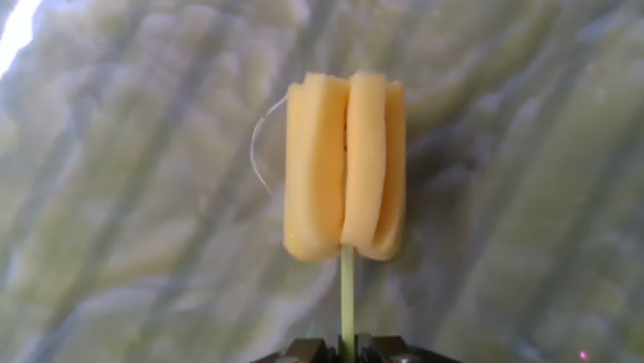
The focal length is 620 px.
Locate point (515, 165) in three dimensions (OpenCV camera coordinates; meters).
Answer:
(0.093, -0.008, 0.294)

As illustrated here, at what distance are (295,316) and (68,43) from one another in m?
0.170

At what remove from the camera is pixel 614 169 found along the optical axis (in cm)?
29.1

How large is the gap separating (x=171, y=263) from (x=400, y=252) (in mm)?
111

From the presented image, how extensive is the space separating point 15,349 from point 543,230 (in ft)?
0.856

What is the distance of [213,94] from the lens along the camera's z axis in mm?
304

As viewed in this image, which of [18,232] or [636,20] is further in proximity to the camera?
[18,232]

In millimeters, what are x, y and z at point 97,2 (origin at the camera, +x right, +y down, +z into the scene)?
(-107, -86, 307)

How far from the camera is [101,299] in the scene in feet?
1.020

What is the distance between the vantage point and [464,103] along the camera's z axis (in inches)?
11.62

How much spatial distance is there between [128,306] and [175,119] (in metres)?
0.093

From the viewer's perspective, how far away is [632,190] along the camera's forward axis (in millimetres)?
291

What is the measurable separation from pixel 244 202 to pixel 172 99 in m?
0.061

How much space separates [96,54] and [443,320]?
21.0 cm

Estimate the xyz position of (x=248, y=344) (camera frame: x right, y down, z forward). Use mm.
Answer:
(-35, 79, 306)

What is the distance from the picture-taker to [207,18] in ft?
0.994

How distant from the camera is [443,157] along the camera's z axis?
29.7cm

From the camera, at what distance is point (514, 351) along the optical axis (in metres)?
0.297

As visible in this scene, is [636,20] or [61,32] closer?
[636,20]

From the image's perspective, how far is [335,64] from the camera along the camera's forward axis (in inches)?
11.78
